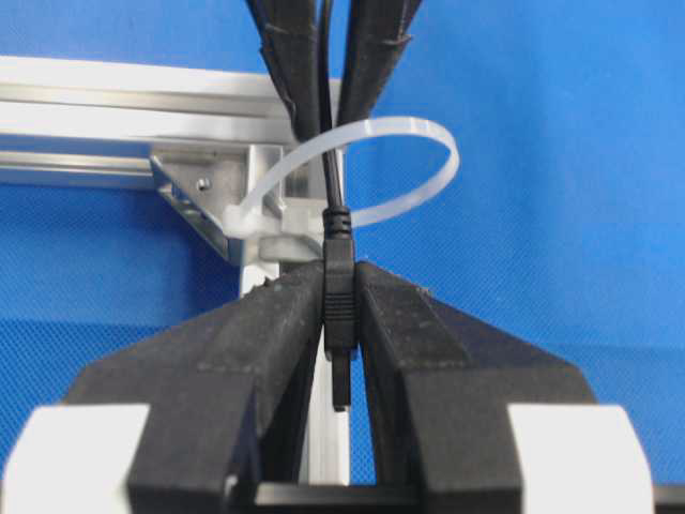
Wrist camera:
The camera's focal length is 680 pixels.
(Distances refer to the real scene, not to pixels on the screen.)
**Question:** What is the distance between the spot at (x=350, y=94) and the spot at (x=534, y=413), measured point to point? No need to be exact.
**Answer:** 11 cm

**Question:** In terms of depth, which comes first from the camera: the spot at (x=376, y=253) or the spot at (x=534, y=413)?
**Answer:** the spot at (x=534, y=413)

**Question:** Out of the spot at (x=657, y=347) and the spot at (x=350, y=94), which one is the farther away?
**Answer:** the spot at (x=657, y=347)

**Question:** I need to know which of the spot at (x=502, y=186) and the spot at (x=249, y=208) is farther from the camera.
**Answer:** the spot at (x=502, y=186)

**Question:** I need the actual distance from the spot at (x=249, y=208) to the spot at (x=196, y=198), not the on-screen one. No need to be exact.
**Answer:** 3 cm

**Question:** What is the direct line distance between the spot at (x=657, y=347) and the spot at (x=502, y=186)? No need to be exact.
**Answer:** 8 cm

**Question:** From the camera, how far is the spot at (x=196, y=198)? No need to be exact.
**Answer:** 20 cm

